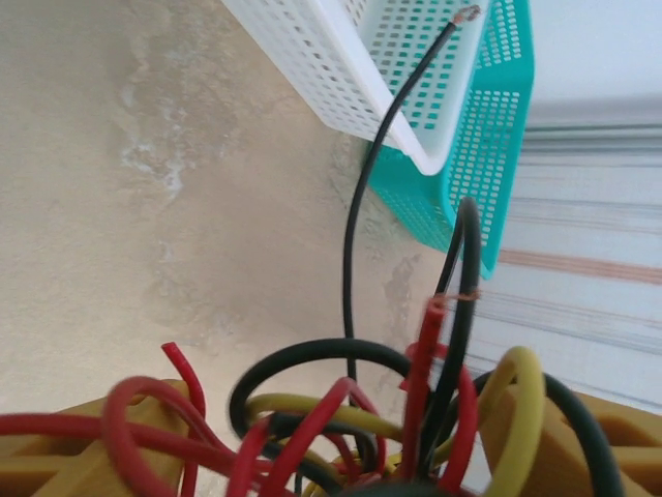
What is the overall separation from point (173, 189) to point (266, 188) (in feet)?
0.274

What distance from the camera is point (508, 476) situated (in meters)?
0.065

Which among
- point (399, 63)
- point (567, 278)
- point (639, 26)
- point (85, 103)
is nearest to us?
point (85, 103)

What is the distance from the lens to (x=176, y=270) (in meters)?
0.258

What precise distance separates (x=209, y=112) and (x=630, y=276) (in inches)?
27.65

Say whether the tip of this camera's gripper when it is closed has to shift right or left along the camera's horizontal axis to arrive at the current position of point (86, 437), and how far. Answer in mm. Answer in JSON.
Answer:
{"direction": "left", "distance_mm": 44}

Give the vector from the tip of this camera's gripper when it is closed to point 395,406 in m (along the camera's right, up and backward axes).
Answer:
(0.101, -0.204, -0.503)

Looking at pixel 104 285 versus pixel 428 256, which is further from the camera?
pixel 428 256

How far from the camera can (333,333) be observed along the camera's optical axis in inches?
16.78

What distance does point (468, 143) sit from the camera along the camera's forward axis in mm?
607

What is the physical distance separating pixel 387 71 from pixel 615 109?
1.957 ft

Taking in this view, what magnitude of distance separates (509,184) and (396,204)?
227 mm

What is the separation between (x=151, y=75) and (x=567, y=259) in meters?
0.715

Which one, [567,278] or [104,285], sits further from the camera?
[567,278]

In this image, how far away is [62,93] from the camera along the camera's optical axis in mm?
192

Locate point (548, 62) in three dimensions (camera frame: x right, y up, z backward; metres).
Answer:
(0.376, 0.310, -0.676)

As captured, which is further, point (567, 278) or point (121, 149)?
point (567, 278)

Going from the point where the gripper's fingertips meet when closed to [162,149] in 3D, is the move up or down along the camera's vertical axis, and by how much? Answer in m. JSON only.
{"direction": "up", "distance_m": 0.092}

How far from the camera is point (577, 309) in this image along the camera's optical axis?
0.670m

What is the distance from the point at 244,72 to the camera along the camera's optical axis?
0.283m

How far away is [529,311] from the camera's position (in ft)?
2.311

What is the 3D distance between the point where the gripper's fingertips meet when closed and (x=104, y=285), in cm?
17.8

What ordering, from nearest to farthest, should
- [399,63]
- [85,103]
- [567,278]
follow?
[85,103] < [399,63] < [567,278]

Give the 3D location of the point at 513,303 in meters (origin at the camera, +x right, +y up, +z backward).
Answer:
(0.335, -0.104, -0.720)

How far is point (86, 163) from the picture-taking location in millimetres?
205

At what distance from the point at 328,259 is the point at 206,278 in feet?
0.488

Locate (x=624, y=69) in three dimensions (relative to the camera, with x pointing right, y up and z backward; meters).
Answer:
(0.485, 0.287, -0.651)
